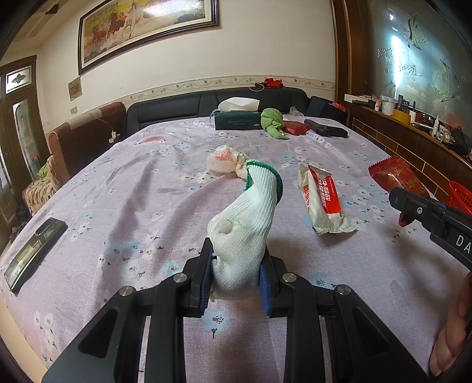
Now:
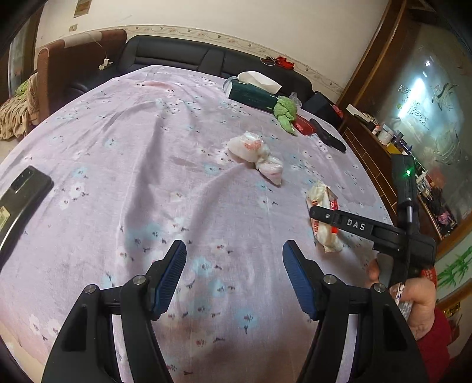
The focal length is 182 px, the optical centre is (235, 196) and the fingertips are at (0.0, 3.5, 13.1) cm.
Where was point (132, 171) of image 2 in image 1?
[122, 205]
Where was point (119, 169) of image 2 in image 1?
[116, 207]
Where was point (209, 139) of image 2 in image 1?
[195, 167]
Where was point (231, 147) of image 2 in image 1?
[208, 165]
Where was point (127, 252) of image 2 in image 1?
[104, 258]
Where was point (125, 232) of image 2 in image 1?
[107, 245]
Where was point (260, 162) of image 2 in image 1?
[238, 168]
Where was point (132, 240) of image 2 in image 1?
[111, 250]
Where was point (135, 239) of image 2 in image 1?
[114, 249]
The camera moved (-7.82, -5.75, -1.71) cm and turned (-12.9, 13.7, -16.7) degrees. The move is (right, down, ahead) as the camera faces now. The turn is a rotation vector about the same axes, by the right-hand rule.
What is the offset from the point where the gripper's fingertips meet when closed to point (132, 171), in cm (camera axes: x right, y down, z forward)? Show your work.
Match in image 1: (122, 205)
Lens distortion: too large to triangulate
Estimated depth ≈ 19.0 cm
Right of the camera ≈ -12.2 cm
Down from the camera ≈ -2.9 cm
From the fingertips = (right, down, depth) − fingertips = (-12.2, -2.9, 19.0) − (0.0, 3.5, 13.1) = (-12.2, -6.4, 5.9) cm
Between the fingers? no
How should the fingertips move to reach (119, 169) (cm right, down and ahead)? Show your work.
Match in image 1: (116, 207)
Lens distortion: too large to triangulate
Estimated depth ≈ 19.9 cm
Right of the camera ≈ -15.0 cm
Down from the camera ≈ -3.5 cm
From the fingertips = (right, down, depth) − fingertips = (-15.0, -3.5, 19.9) − (0.0, 3.5, 13.1) = (-15.0, -7.0, 6.8) cm
Between the fingers? no
